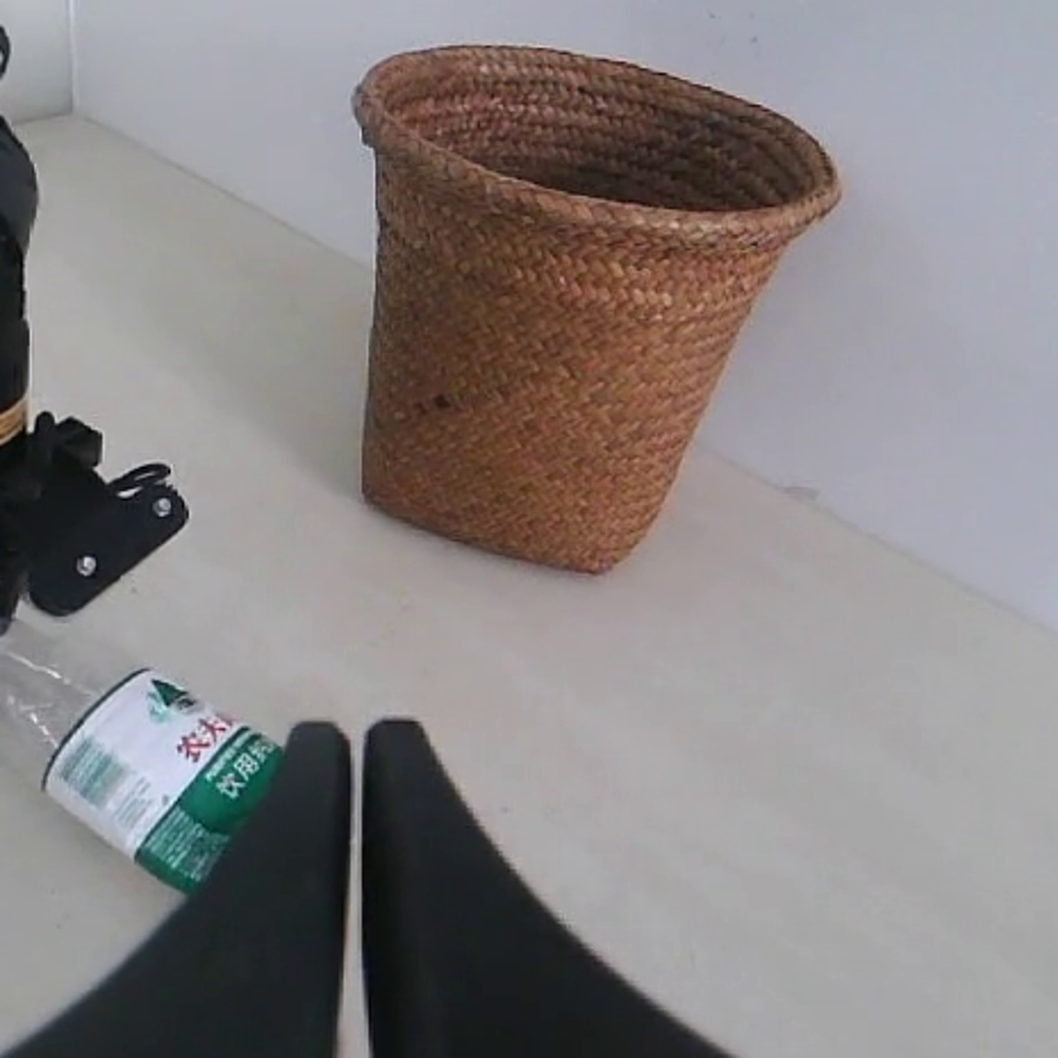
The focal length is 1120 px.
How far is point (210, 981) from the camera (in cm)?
7.0
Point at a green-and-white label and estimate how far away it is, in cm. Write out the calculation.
Pixel: (164, 774)
Edges: (112, 842), (208, 706)
Size in the image = √((208 - 112)² + (842 - 706)²) = 166 px
Actual size ≈ 6.5 cm
Distance from the camera = focal length × actual size / size in the image = 1120 × 6.5 / 166 = 43.9 cm
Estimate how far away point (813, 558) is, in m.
0.700
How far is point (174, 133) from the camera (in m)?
1.045
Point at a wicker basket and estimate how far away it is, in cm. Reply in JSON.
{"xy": [590, 215], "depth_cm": 50.4}
